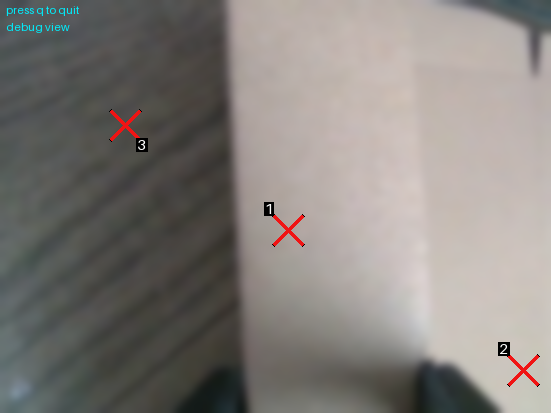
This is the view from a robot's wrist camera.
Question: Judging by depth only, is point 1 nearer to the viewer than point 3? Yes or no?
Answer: yes

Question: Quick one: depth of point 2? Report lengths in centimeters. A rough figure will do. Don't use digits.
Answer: twenty-eight centimetres

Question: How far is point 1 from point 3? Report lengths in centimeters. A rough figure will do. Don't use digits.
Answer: twelve centimetres

